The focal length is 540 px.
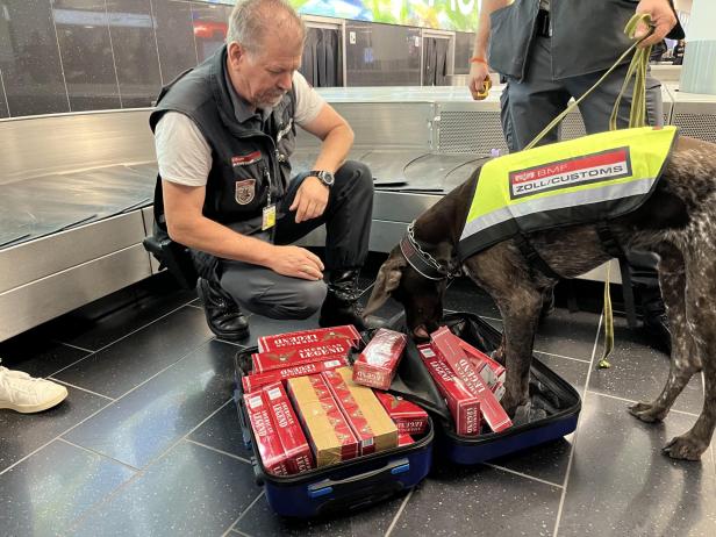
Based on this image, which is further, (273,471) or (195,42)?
(195,42)

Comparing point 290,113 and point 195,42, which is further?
point 195,42

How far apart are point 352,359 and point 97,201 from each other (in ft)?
5.69

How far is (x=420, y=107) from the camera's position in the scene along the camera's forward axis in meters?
3.70

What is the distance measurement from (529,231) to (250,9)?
3.61ft

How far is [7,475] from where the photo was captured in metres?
1.67

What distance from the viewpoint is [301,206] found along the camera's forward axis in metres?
2.20

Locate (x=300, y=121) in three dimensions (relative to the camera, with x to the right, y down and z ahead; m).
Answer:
(-0.25, -0.64, 2.36)

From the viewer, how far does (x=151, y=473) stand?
1.65 metres

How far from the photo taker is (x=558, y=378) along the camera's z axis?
178cm

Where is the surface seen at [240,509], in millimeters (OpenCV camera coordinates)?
(-330, 675, 1503)

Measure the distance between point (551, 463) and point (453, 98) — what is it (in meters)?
2.83

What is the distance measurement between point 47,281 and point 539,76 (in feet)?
7.16

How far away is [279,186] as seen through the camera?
89.0 inches

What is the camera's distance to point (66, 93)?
345 cm

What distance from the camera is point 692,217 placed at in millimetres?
1441

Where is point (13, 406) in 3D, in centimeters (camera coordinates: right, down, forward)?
(-127, 51, 197)

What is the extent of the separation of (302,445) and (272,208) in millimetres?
1078

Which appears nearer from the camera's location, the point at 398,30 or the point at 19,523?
the point at 19,523

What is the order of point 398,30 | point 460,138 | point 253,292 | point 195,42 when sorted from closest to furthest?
point 253,292 → point 460,138 → point 195,42 → point 398,30

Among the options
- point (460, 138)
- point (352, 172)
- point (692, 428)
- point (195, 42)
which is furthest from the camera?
point (195, 42)

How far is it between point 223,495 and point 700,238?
1503 mm

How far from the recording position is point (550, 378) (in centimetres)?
181
